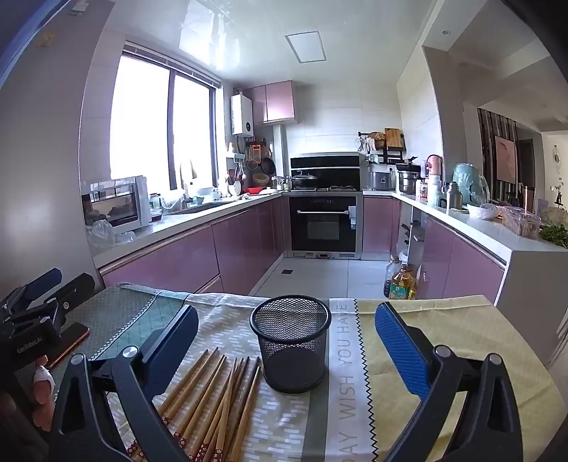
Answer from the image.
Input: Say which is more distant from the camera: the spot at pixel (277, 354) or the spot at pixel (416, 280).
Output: the spot at pixel (416, 280)
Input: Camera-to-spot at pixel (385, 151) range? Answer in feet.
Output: 7.7 ft
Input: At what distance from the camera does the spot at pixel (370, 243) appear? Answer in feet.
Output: 7.5 ft
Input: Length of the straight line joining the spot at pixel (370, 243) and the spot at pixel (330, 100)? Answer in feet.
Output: 6.3 ft
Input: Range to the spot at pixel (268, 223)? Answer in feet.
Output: 6.8 ft
